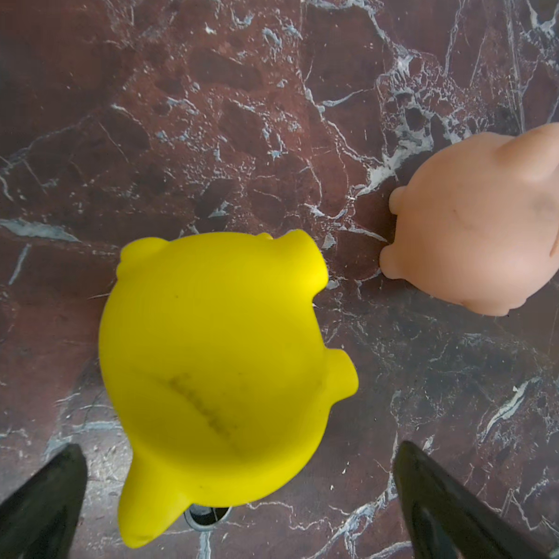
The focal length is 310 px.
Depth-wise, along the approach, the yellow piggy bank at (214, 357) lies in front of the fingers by 2.5 cm.
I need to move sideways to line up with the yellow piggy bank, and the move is 0.8 cm left.
